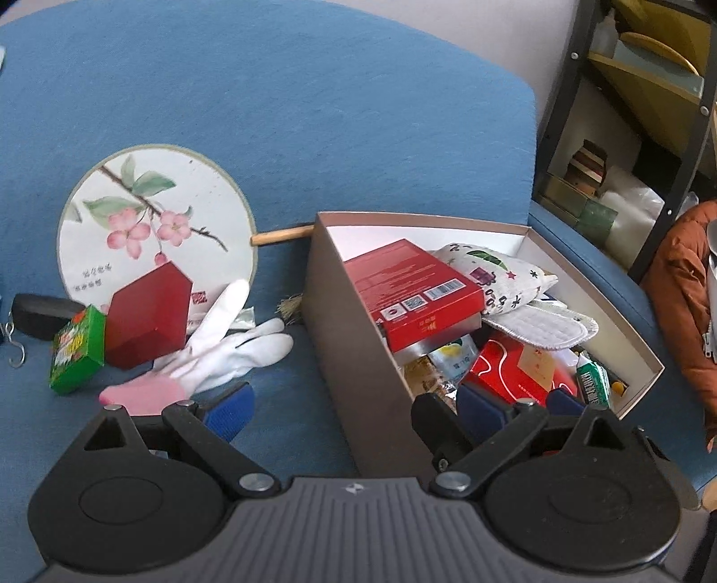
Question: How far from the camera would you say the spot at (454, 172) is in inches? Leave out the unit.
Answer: 14.1

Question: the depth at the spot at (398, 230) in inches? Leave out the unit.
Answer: 12.9

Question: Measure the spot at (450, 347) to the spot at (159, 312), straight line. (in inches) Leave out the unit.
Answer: 9.0

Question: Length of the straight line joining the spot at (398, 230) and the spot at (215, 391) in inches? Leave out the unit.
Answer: 9.0

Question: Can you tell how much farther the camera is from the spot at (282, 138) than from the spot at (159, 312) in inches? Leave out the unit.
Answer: 1.9

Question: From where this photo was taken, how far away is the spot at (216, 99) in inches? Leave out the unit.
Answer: 9.0

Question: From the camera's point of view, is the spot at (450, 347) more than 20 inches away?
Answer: No.

